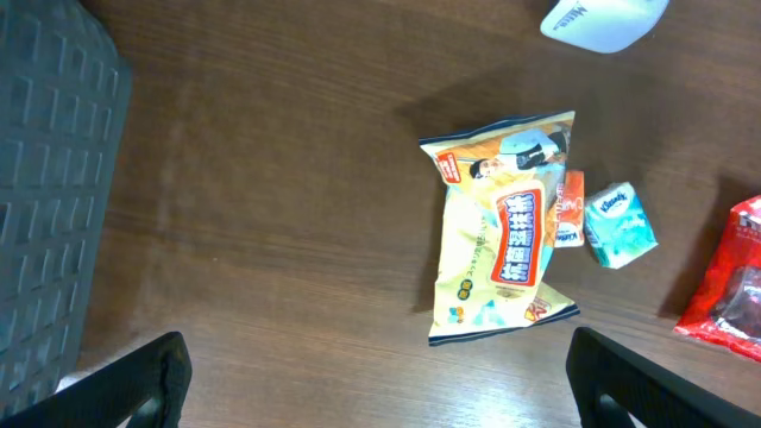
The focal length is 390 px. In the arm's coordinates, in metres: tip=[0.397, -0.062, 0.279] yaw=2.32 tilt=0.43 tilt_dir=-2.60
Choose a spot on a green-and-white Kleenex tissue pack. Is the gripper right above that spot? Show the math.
Green-and-white Kleenex tissue pack: at (616, 224)
Spot straight below the gripper: (352, 239)
Gap right in the picture ≈ 0.259 m
Gap up in the picture ≈ 0.019 m
Picture right, in the arm's axes = (cos(yaw), sin(yaw)) = (cos(2.32), sin(2.32)) = (-0.681, 0.732)
Picture up, in the arm's axes = (-sin(yaw), cos(yaw)) = (-0.732, -0.681)
Move = gap right × picture right + gap up × picture up = 0.259 × (-0.681, 0.732) + 0.019 × (-0.732, -0.681) = (-0.190, 0.177) m
Target = tip + move = (0.397, -0.062) + (-0.190, 0.177) = (0.207, 0.115) m
Distance to move = √((-0.190)² + 0.177²) = 0.260 m
Lined up (within 0.02 m)? 0.260 ≥ 0.02, so no
